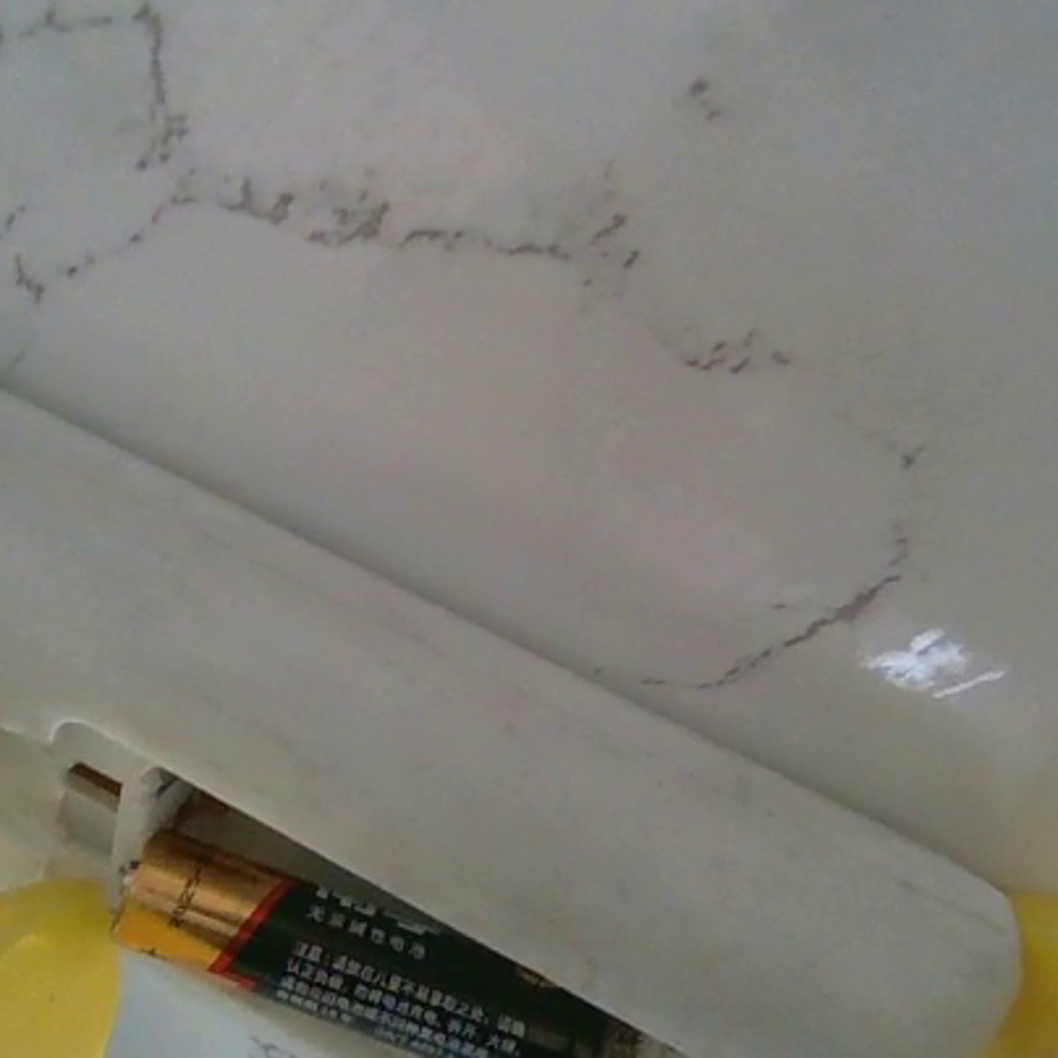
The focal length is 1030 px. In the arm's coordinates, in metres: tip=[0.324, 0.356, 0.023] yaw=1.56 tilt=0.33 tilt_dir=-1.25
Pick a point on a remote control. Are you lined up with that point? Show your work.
Remote control: at (477, 692)
Going straight down, the gripper lands at: (535, 940)
Gap right in the picture ≈ -0.004 m
Gap up in the picture ≈ 0.028 m
Picture right, in the arm's axes = (cos(yaw), sin(yaw)) = (cos(1.56), sin(1.56)) = (0.011, 1.000)
Picture up, in the arm's axes = (-sin(yaw), cos(yaw)) = (-1.000, 0.011)
Move = gap right * picture right + gap up * picture up = -0.004 * (0.011, 1.000) + 0.028 * (-1.000, 0.011) = (-0.028, -0.004) m
New position = tip + move = (0.324, 0.356) + (-0.028, -0.004) = (0.296, 0.352) m
Distance to move = sqrt((-0.028)^2 + (-0.004)^2) = 0.028 m
Lined up (within 0.02 m)? 0.028 >= 0.02, so no
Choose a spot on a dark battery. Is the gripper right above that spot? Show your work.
Dark battery: at (399, 967)
Going straight down, the gripper lands at: (535, 940)
Gap right in the picture ≈ -0.009 m
Gap up in the picture ≈ 0.003 m
Picture right, in the arm's axes = (cos(yaw), sin(yaw)) = (cos(1.56), sin(1.56)) = (0.011, 1.000)
Picture up, in the arm's axes = (-sin(yaw), cos(yaw)) = (-1.000, 0.011)
Move = gap right * picture right + gap up * picture up = -0.009 * (0.011, 1.000) + 0.003 * (-1.000, 0.011) = (-0.003, -0.009) m
New position = tip + move = (0.324, 0.356) + (-0.003, -0.009) = (0.321, 0.347) m
Distance to move = sqrt((-0.003)^2 + (-0.009)^2) = 0.009 m
Lined up (within 0.02 m)? 0.009 < 0.02, so yes
